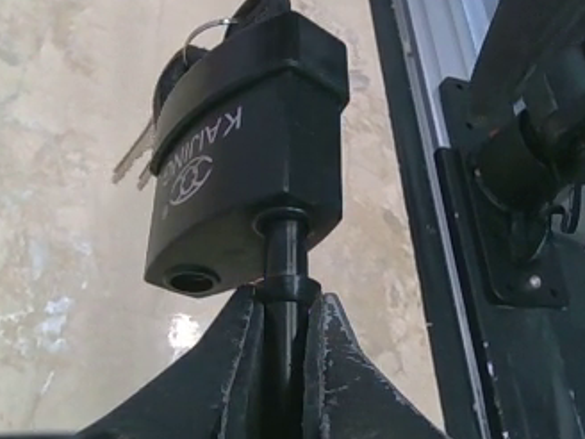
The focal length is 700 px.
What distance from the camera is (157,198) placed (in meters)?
0.162

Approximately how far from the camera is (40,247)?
0.370 metres

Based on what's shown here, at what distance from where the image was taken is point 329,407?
0.086 meters

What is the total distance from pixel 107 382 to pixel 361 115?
273 millimetres

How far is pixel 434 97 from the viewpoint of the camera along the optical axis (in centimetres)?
56.1

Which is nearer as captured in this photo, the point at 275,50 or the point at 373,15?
the point at 275,50

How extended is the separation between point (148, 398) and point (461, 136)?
48.2 cm

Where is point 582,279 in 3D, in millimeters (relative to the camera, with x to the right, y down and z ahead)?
(220, 45, 518)

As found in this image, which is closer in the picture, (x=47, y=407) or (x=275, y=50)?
(x=275, y=50)

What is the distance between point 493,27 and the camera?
0.179m

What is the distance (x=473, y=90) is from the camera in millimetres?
178

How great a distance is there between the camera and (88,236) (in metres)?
0.384

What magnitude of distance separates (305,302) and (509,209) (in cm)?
40.9

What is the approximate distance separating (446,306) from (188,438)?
16.13 inches

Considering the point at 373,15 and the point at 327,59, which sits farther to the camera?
the point at 373,15

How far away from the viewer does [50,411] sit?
0.333 meters

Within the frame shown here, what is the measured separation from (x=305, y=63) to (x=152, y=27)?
358mm

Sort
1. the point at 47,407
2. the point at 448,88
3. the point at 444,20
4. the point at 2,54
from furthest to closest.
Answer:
1. the point at 444,20
2. the point at 448,88
3. the point at 2,54
4. the point at 47,407

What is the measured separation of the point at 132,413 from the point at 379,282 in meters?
0.371

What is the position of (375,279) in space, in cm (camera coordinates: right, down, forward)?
(5.4, 3.8, 45.1)

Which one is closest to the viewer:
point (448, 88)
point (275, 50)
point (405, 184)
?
point (275, 50)

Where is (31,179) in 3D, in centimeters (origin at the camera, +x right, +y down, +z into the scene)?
(-14.2, -2.2, 38.6)

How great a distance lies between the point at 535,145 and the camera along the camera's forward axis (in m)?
0.465
